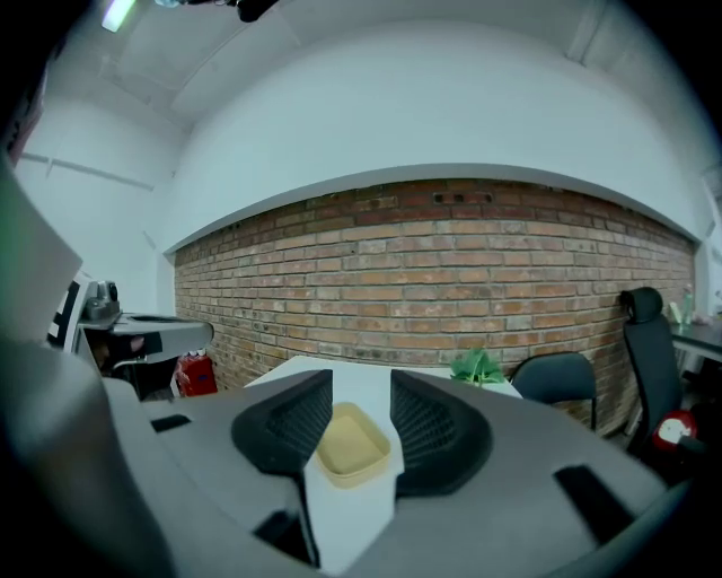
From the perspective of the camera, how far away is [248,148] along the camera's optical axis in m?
0.65

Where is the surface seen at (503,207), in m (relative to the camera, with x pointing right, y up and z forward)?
(0.518, 0.293, 0.484)

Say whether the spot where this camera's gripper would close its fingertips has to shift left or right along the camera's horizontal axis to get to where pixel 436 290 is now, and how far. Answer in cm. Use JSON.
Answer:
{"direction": "right", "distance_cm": 26.2}

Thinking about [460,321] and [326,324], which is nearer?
[460,321]

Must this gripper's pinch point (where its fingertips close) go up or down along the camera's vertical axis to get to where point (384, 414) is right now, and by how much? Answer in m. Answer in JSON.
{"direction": "down", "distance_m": 0.250}

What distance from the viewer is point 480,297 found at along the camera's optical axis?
51.7 centimetres

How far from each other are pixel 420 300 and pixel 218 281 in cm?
117.5

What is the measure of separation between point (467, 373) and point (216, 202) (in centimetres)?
137.1

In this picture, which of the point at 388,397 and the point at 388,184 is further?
the point at 388,184

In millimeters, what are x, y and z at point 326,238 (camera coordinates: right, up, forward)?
(-145, 199, 677)

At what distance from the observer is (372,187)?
0.62m

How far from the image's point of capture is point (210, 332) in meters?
0.15

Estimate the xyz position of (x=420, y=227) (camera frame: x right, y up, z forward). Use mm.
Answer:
(208, 214, 574)

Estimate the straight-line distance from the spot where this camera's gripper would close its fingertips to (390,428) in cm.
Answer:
32.4

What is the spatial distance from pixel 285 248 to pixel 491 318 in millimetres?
879

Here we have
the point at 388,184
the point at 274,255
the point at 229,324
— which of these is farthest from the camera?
the point at 229,324

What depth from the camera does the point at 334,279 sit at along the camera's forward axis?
66.7cm

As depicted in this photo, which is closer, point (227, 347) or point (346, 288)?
point (346, 288)

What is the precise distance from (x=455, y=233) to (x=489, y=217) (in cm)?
14.6

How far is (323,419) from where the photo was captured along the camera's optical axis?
95 mm

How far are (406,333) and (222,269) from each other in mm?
1106

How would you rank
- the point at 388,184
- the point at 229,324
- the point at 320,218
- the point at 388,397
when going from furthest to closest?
the point at 229,324 > the point at 320,218 > the point at 388,184 > the point at 388,397

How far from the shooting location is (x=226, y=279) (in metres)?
0.88

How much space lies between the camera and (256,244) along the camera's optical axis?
79.4 centimetres

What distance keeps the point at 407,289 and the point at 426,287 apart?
0.07 meters

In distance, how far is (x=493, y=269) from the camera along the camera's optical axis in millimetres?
503

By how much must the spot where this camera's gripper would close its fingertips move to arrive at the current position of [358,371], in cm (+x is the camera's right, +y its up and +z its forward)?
(-0.6, -24.7, 45.9)
